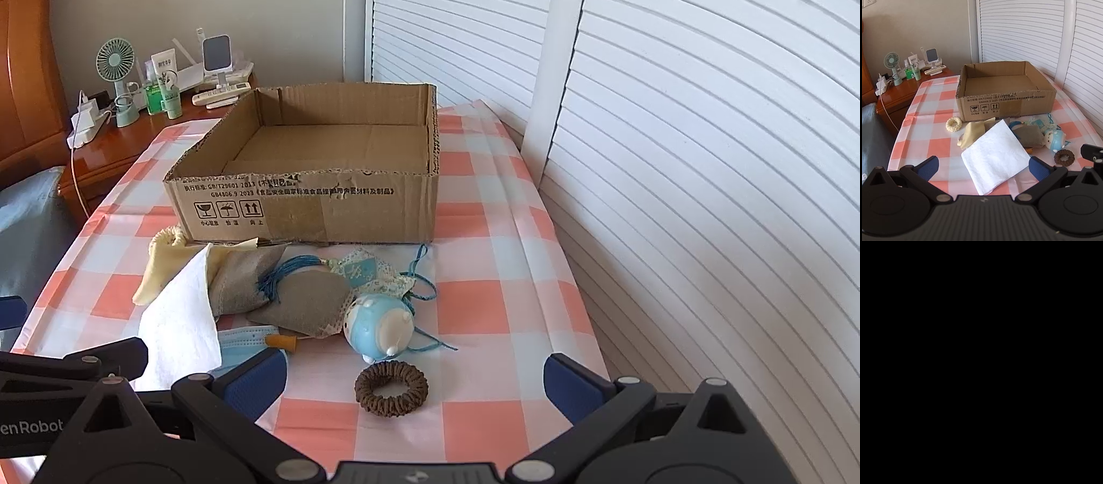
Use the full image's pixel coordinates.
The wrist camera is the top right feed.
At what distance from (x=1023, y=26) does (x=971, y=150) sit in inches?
26.71

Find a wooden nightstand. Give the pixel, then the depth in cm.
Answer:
[898, 93], 65.0 cm

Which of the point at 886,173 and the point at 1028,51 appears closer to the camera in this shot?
the point at 886,173

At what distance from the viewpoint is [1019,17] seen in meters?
0.565

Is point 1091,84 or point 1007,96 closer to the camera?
point 1007,96

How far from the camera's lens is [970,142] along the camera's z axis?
26.5cm

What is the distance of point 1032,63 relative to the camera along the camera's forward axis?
65.1 cm

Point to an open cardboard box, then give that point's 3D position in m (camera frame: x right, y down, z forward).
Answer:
(1005,107), at (0.057, -0.032, 0.338)

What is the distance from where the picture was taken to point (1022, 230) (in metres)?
0.037

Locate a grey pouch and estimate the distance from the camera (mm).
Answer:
(1029, 136), 288 mm

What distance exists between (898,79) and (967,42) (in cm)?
62.9

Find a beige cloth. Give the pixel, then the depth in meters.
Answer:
(971, 135), 0.263 meters

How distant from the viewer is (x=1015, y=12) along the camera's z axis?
563 millimetres

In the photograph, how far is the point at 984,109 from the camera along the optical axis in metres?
0.337

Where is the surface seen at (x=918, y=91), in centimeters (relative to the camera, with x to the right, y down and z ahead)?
(-26.9, -12.2, 52.3)

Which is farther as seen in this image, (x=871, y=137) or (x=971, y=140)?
(x=871, y=137)

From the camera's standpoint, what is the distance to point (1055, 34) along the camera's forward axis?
44.7cm

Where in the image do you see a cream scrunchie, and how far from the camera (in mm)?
[953, 124], 359 mm

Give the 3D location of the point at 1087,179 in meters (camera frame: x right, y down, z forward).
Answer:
(0.075, 0.042, 0.071)

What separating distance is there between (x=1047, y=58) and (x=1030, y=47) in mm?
118

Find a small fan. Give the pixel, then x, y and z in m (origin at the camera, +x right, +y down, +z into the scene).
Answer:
(892, 64), at (-0.547, -0.346, 0.655)

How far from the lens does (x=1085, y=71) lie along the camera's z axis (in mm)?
377
